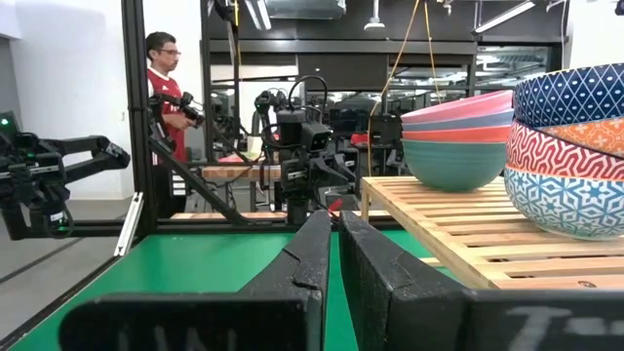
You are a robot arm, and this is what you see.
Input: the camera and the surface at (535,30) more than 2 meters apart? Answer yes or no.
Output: yes
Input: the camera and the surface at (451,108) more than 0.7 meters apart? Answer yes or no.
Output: no
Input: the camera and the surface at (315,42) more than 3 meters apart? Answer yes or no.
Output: yes
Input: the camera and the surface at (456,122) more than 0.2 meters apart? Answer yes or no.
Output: yes
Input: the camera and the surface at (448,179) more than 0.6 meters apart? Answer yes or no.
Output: no
